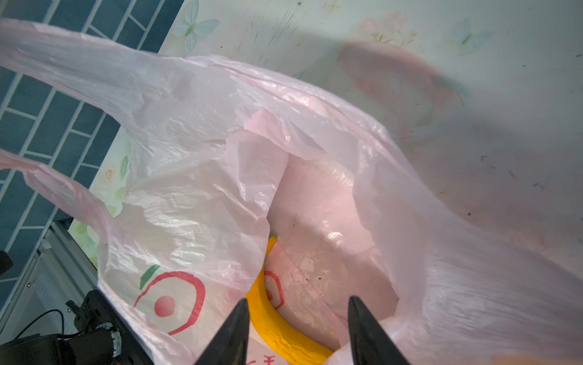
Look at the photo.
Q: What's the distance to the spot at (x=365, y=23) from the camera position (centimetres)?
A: Close to 31.2 centimetres.
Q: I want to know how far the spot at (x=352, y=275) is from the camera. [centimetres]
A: About 26.3 centimetres.
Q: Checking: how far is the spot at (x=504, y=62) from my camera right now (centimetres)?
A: Approximately 24.8 centimetres.
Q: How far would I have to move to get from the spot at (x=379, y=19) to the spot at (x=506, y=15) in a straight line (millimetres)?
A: ~150 millimetres
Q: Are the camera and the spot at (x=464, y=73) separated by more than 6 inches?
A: Yes.
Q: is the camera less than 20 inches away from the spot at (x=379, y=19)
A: Yes.
